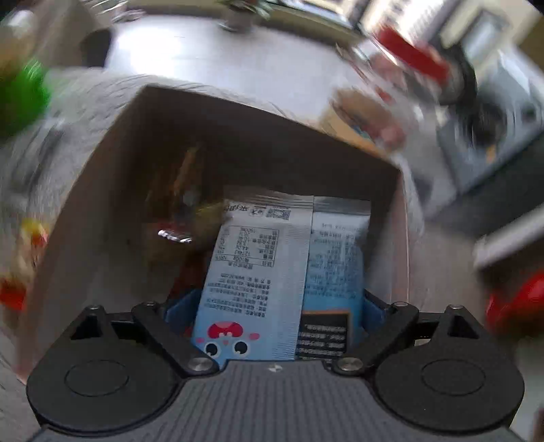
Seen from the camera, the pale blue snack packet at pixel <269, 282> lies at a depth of 120 mm.
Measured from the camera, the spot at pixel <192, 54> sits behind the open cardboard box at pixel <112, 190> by 1039 mm.
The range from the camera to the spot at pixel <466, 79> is 1013 mm.
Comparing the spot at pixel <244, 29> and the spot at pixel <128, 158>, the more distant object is the spot at pixel <244, 29>.
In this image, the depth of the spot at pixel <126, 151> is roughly 146 mm.
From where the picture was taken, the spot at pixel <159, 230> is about 138 mm away.
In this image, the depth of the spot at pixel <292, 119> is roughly 154 mm.
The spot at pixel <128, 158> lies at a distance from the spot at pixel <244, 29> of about 1854 mm.
